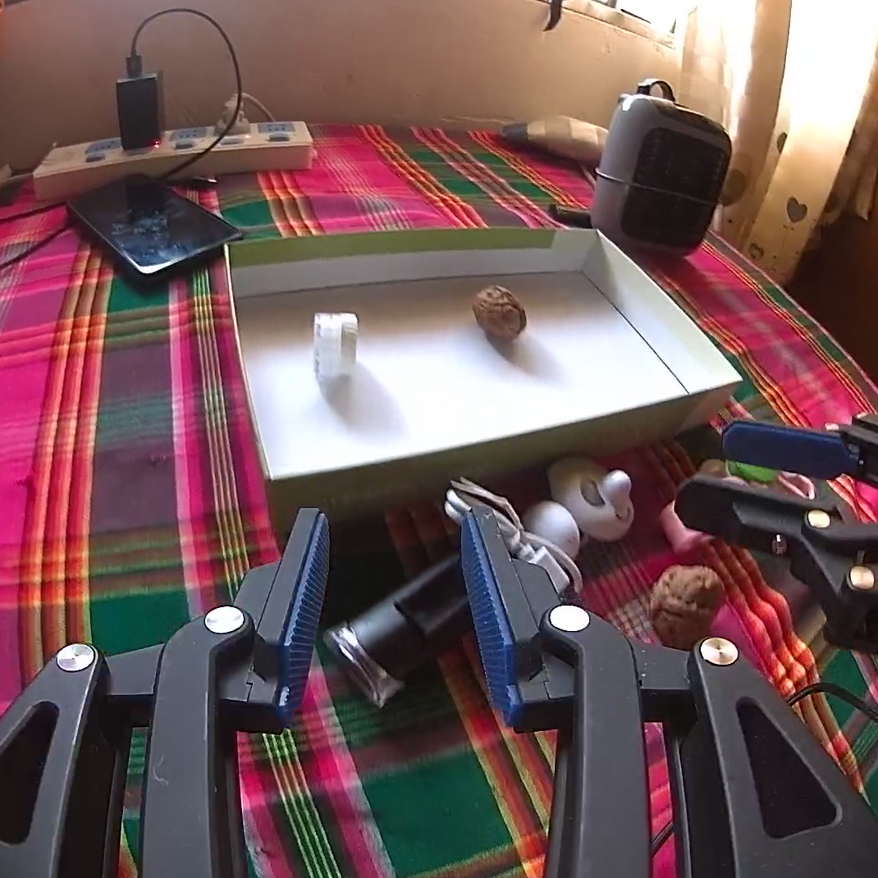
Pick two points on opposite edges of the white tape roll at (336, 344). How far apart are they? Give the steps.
Real span ≈ 3.2 cm
Edge pixels: (335, 313), (335, 382)
Span in pixels = 382 − 313 = 69 px
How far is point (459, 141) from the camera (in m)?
0.530
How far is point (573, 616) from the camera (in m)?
0.076
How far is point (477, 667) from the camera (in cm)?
14.9
